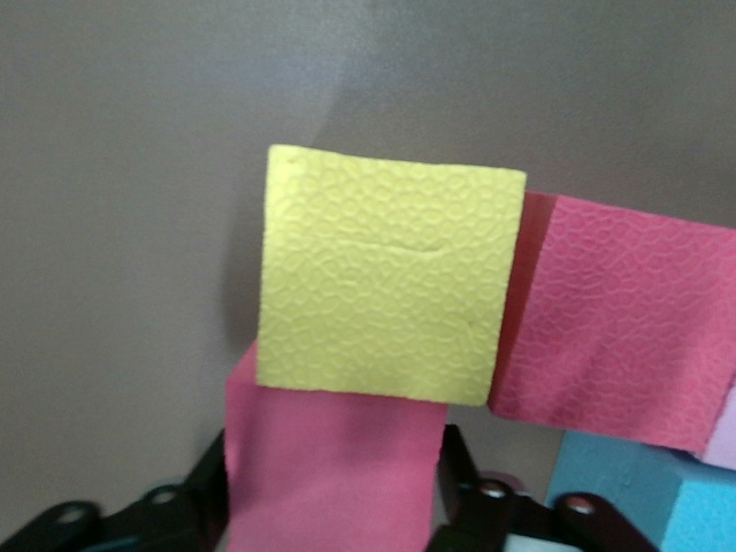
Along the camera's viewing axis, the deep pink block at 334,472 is 12.3 cm out.
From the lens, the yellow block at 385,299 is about 10.5 cm away.
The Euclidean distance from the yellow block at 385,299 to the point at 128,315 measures 12.1 cm.
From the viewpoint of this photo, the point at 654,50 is 15.5 cm away.
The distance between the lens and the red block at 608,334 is 11.1 cm.
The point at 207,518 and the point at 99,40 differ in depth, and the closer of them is the point at 207,518.
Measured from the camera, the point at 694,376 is 11.4 cm away.
